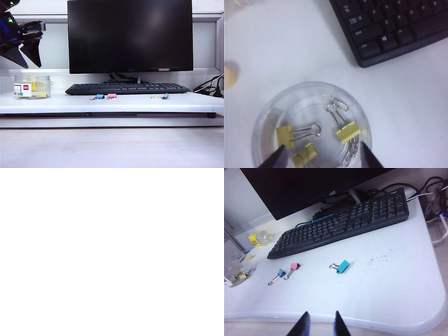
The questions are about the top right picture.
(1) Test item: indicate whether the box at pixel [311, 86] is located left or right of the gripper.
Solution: left
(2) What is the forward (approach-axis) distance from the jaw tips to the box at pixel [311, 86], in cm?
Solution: about 11.5 cm
